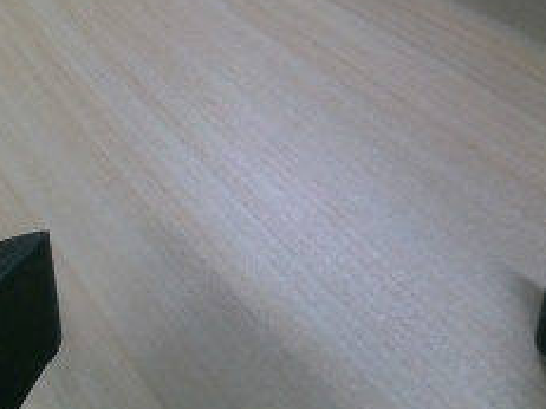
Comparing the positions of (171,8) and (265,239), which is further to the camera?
(171,8)

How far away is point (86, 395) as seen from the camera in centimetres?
10.6

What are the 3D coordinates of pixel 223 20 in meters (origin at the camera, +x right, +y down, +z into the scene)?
(-0.015, -0.056, 0.157)

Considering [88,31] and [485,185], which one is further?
[88,31]

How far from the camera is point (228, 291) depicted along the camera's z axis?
0.117 meters

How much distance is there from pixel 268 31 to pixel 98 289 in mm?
88

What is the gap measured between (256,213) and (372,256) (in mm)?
29

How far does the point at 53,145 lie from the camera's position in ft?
0.473

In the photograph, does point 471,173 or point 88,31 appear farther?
point 88,31

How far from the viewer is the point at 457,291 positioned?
0.111 m

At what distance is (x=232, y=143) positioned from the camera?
136 millimetres

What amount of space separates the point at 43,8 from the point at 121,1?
0.029m

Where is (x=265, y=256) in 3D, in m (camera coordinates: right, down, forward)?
(-0.002, 0.012, 0.120)

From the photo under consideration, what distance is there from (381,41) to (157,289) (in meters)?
0.091

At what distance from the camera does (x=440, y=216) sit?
0.120 m

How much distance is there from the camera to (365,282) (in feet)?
0.375

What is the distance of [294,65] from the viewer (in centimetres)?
14.5

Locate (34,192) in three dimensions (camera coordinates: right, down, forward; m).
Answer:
(-0.065, -0.003, 0.137)

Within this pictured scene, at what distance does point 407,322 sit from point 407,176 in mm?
36

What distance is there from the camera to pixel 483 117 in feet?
0.430
